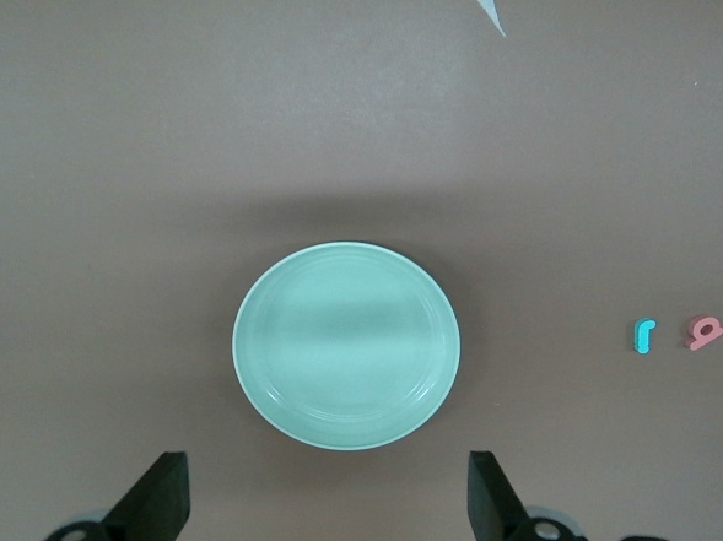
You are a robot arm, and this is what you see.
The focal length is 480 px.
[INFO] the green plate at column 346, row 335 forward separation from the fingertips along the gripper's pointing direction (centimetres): 26.9
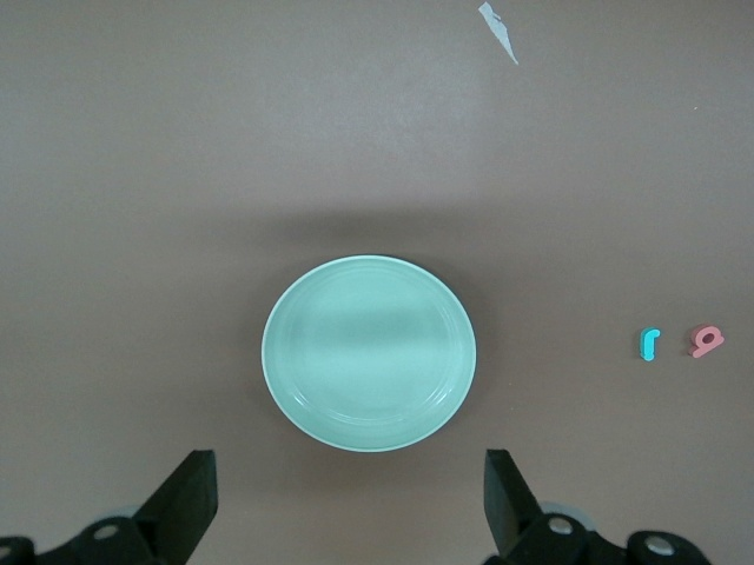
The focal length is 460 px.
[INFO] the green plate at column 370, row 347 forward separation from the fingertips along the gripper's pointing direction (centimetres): 27.7
